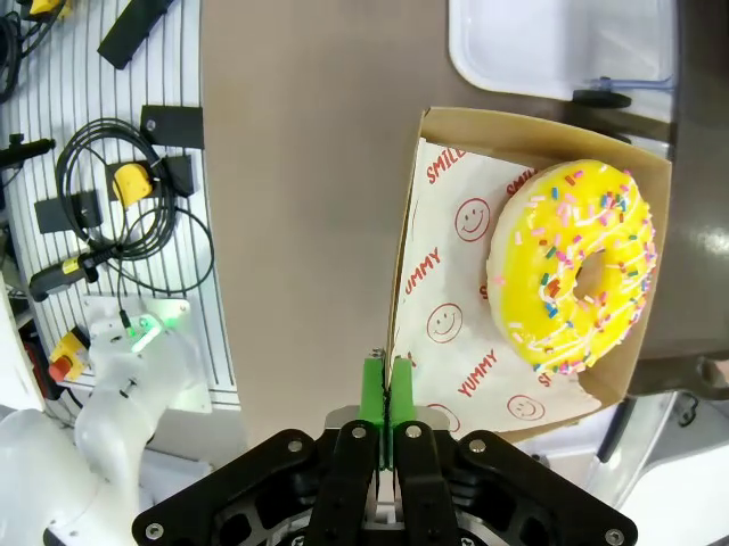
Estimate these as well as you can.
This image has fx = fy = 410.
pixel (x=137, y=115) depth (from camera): 0.522 m.
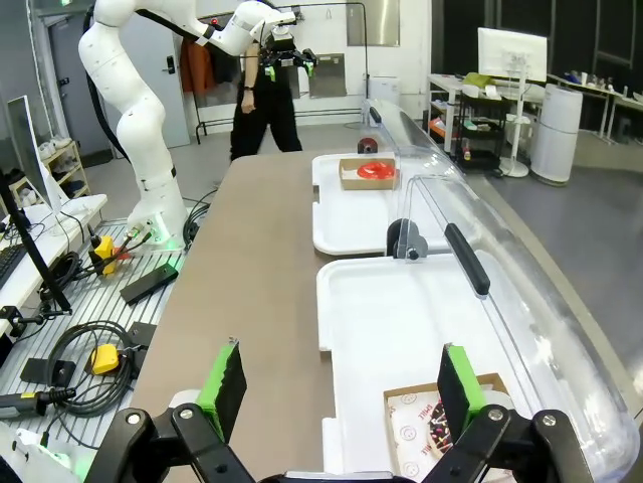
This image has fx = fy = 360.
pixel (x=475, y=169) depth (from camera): 2.981 m.
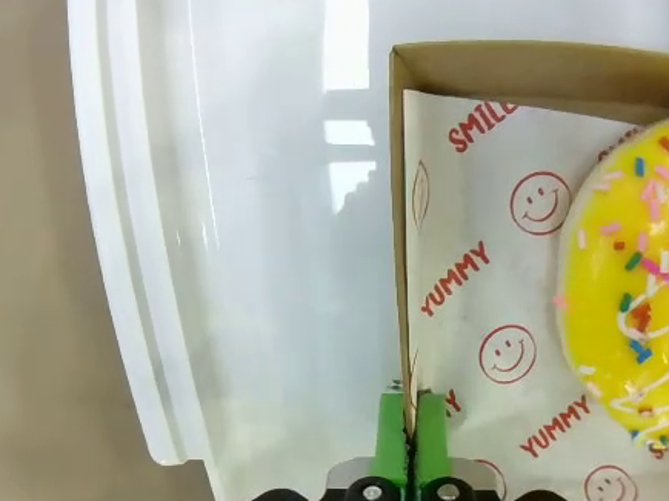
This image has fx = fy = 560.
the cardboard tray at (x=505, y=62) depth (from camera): 0.124 m.
